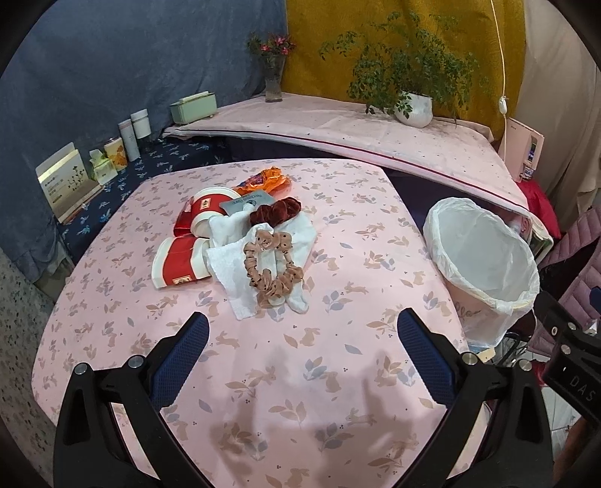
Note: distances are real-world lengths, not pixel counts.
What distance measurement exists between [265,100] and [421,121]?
836mm

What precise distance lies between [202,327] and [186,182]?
0.517m

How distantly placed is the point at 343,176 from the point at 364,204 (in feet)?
0.369

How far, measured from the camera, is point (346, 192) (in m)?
0.440

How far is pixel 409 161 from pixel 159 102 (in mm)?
1055

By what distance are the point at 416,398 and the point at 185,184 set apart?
0.603 meters

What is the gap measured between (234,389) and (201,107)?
103.8cm

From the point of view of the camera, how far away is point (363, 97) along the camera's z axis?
72.7 centimetres

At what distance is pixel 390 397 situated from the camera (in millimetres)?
180

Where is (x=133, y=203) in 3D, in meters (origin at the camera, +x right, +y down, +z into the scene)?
(-0.432, -0.104, 0.473)

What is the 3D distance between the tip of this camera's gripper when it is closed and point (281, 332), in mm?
127

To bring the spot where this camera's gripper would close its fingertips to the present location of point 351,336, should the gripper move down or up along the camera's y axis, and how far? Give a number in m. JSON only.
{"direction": "down", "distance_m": 0.067}

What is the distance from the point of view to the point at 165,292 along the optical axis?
0.911ft

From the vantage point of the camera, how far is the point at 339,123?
0.704 meters

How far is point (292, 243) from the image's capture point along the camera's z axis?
0.912 ft

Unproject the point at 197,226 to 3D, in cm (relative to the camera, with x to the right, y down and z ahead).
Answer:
(-14.6, -2.5, 29.9)

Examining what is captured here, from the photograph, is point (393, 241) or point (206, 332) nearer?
point (206, 332)

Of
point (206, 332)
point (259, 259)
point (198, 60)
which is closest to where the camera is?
point (206, 332)

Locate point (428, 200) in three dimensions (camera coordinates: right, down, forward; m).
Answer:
(0.413, -0.141, 0.662)

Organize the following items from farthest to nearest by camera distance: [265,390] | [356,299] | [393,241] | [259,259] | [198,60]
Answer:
[198,60], [393,241], [356,299], [259,259], [265,390]

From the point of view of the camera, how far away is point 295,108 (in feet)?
2.987

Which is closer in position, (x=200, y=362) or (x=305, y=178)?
(x=200, y=362)

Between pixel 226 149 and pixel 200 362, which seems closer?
pixel 200 362

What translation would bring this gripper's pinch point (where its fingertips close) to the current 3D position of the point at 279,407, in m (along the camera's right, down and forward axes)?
(-0.020, 0.120, 0.048)

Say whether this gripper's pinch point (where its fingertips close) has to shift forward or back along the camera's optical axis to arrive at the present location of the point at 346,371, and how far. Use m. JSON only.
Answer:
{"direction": "forward", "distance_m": 0.074}

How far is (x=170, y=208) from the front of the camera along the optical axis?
429mm

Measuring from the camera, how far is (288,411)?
0.175 metres
